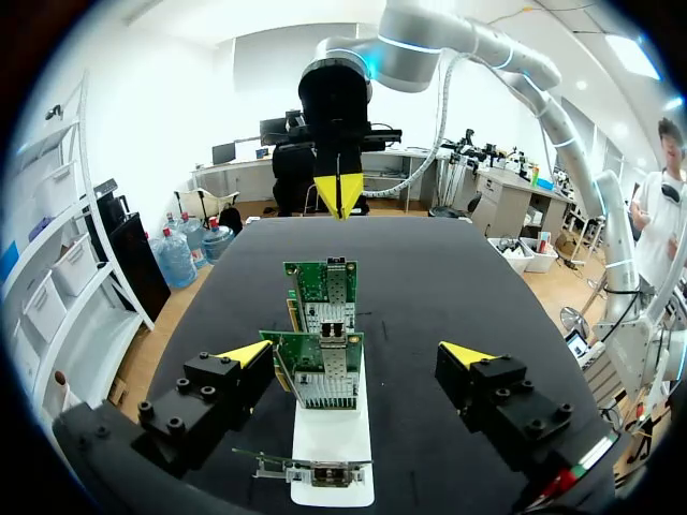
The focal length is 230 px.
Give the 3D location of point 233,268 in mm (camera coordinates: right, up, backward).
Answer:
(-255, -14, -429)

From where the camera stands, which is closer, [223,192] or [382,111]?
[382,111]

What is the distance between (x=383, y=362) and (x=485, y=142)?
10.883ft

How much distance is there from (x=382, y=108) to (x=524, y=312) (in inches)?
112.20

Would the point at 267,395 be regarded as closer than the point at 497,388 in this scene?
No

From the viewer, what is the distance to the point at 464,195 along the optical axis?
211.9 cm

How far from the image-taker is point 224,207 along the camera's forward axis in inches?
72.24

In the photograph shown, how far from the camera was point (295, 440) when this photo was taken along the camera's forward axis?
0.573 ft

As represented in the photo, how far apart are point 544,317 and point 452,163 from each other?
2.277m

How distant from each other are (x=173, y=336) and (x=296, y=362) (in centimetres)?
29.1

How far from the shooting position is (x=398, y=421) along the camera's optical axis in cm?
20.2

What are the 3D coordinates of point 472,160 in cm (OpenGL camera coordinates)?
(113.2, 97.5, -178.6)

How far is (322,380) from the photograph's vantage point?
0.156 meters

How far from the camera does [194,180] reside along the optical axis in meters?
2.117

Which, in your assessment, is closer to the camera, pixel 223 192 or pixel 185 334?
pixel 185 334

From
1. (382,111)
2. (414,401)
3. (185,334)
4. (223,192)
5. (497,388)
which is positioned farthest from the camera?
(223,192)

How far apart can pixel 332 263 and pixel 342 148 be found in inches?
4.87

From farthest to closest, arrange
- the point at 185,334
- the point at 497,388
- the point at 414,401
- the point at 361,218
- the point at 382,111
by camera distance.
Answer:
the point at 382,111, the point at 361,218, the point at 185,334, the point at 414,401, the point at 497,388

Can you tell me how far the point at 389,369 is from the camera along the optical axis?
0.854 feet

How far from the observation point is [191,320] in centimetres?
30.4

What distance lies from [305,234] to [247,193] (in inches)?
113.74

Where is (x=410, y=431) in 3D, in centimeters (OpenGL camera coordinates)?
(6.1, -18.5, -19.0)

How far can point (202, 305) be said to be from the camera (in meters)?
0.335
